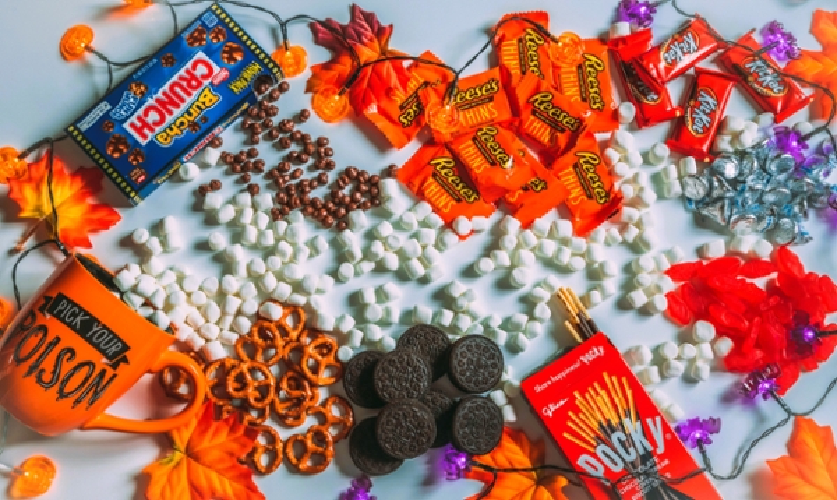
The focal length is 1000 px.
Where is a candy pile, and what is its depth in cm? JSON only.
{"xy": [758, 310], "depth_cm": 82.6}
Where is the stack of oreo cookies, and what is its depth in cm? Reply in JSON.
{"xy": [423, 401], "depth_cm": 77.5}
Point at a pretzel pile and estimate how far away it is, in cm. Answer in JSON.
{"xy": [278, 391], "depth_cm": 77.7}
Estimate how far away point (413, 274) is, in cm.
79.6
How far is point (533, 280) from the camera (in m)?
0.820
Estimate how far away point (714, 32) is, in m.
0.865
